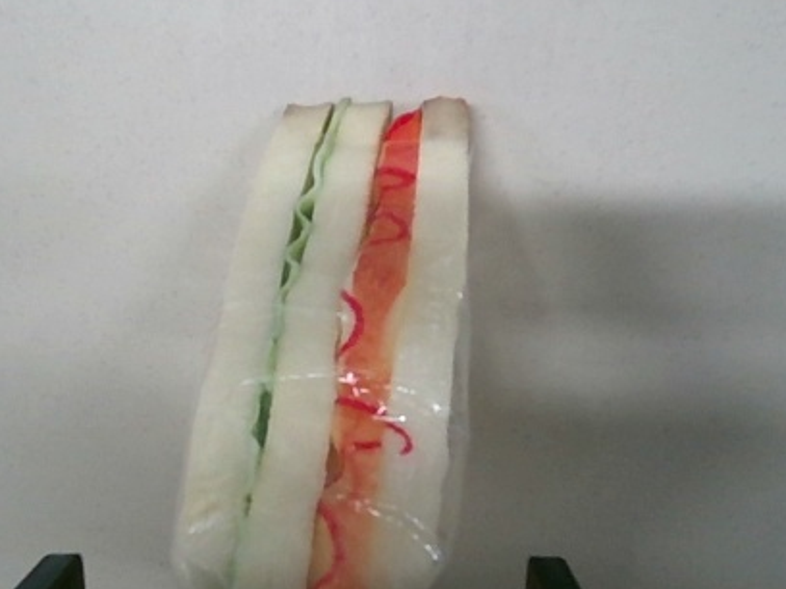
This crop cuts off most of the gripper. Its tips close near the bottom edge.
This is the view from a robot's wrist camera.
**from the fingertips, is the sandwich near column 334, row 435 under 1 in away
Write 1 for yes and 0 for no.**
0

